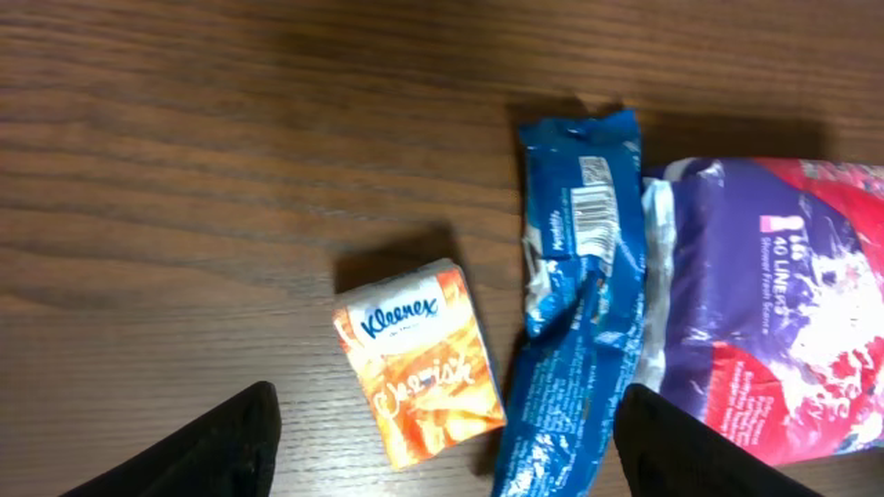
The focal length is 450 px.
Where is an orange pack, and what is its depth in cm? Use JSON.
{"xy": [406, 325], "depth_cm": 17.1}
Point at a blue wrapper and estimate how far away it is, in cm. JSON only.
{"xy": [584, 222], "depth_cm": 18.0}
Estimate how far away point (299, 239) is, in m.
0.189
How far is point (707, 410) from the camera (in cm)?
17.5
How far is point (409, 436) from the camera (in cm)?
18.1
